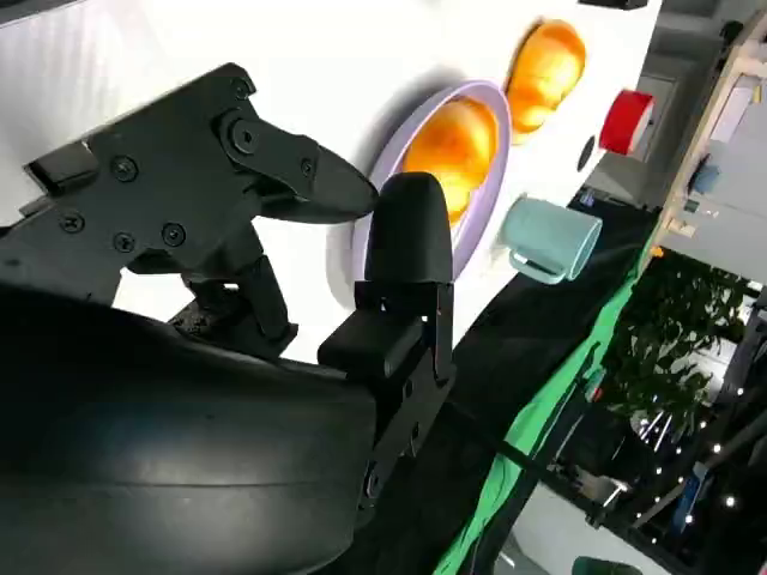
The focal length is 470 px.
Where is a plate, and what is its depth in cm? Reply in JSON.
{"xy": [467, 90], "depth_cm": 31.7}
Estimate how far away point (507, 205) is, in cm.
54.2
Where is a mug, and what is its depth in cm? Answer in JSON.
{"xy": [550, 237], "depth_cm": 53.1}
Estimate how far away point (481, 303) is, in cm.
62.8
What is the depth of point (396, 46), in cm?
27.1
